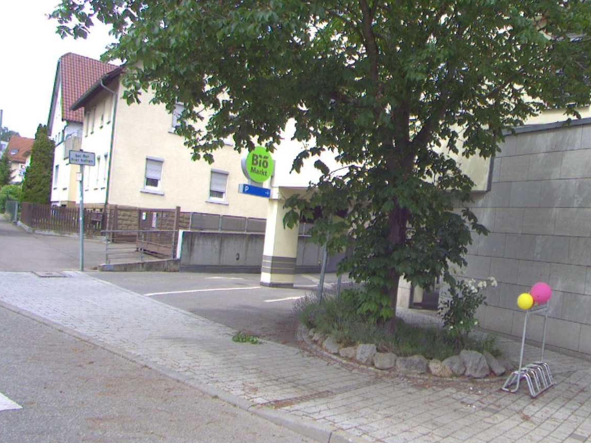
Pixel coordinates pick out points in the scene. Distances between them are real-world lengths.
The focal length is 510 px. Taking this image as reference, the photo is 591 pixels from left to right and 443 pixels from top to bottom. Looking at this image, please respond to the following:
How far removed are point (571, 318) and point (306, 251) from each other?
16270mm

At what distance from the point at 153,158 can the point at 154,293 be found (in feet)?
54.5

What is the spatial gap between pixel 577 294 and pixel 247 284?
32.6 ft

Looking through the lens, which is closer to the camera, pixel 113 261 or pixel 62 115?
pixel 113 261

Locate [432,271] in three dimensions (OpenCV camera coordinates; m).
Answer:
(1.83, 0.64, 6.66)

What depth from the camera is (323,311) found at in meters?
8.32

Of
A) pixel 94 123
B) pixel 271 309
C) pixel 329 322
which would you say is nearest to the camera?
pixel 329 322

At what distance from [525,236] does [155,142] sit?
69.7 feet

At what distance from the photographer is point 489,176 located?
1071cm

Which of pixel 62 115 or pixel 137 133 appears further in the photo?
pixel 62 115

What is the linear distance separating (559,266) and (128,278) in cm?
1006

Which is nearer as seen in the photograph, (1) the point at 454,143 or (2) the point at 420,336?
(1) the point at 454,143

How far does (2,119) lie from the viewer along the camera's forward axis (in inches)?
2613

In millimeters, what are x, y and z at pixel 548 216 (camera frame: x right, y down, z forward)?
(4855, -117, 9275)

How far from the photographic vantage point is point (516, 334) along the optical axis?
962 cm

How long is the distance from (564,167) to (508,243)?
73.0 inches

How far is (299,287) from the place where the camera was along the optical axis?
57.3 feet

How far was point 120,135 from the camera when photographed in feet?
86.7

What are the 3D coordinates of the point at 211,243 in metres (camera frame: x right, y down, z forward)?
(-2.77, 0.76, 18.12)

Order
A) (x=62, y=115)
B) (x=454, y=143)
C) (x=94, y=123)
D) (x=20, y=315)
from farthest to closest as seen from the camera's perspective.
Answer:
(x=62, y=115), (x=94, y=123), (x=20, y=315), (x=454, y=143)

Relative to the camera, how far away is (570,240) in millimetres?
8813

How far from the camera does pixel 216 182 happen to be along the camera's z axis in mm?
28793

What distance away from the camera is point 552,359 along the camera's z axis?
8006 mm
